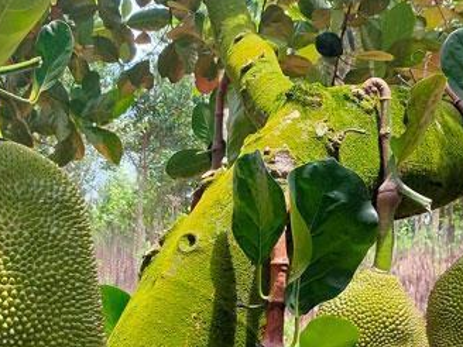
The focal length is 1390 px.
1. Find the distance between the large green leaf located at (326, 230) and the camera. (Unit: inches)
Approximately 66.2 inches.
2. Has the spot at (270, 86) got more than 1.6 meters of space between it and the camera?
Yes.
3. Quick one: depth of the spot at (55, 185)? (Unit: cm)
Approximately 149.2 centimeters.
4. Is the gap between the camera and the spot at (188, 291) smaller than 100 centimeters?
No.
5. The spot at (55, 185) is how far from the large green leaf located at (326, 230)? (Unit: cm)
Approximately 37.6 centimeters.
